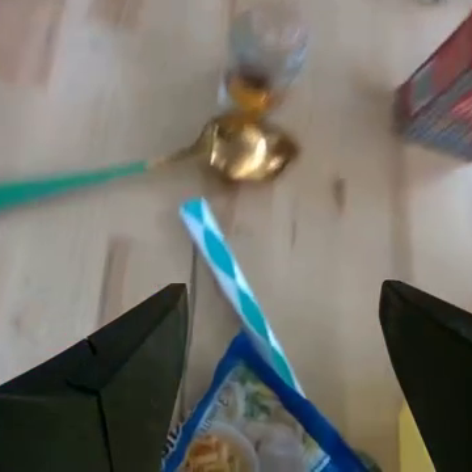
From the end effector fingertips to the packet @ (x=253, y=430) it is 10 centimeters.
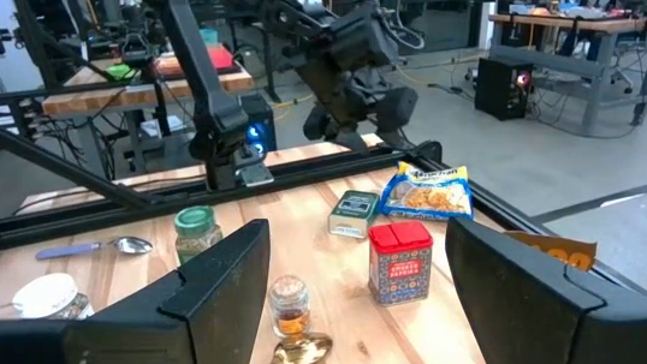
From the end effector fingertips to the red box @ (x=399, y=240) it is 32 centimeters.
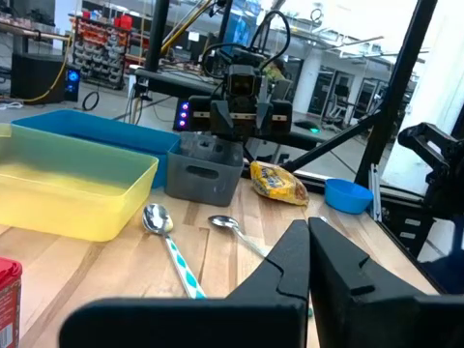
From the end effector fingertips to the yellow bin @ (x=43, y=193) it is 37 centimeters.
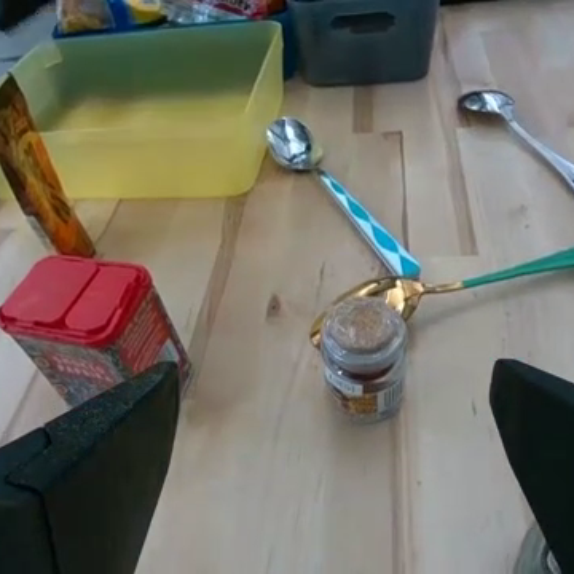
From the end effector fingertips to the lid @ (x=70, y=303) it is 16 centimeters.
